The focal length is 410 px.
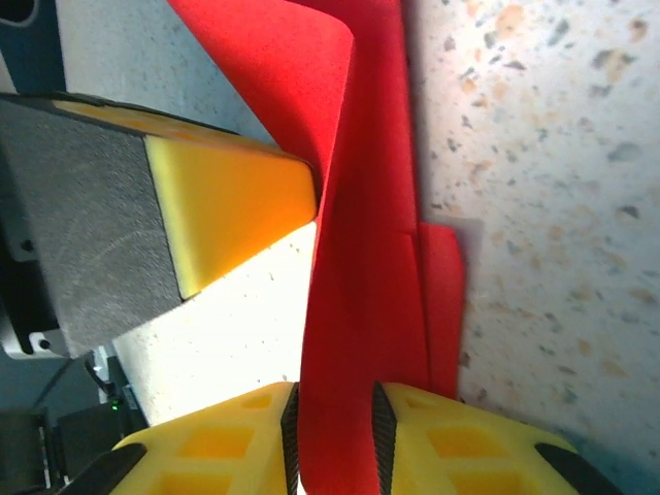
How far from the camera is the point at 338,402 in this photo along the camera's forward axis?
100 mm

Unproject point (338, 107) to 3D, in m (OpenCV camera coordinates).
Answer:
(0.002, -0.033, 0.092)

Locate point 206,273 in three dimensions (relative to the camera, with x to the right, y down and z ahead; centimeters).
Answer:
(-2.7, 0.5, 8.7)

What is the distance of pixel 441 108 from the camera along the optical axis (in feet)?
0.256

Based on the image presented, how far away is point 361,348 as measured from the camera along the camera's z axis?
0.096 m

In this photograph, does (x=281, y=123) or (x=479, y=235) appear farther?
(x=281, y=123)

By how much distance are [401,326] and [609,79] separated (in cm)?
5.7

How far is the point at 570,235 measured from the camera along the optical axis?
0.063 m

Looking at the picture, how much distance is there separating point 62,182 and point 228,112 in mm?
83

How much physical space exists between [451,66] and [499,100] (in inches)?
0.50

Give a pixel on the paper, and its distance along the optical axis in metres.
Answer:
[366, 237], 0.090 metres

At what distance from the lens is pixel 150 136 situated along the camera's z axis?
7.8cm

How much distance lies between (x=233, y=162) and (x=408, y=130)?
0.038 meters

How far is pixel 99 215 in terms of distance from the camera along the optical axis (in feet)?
0.271

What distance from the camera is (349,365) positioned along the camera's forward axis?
98 mm

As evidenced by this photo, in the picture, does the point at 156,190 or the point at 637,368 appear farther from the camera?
the point at 156,190

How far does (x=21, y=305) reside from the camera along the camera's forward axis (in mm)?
100

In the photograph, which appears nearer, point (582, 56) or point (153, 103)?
point (582, 56)
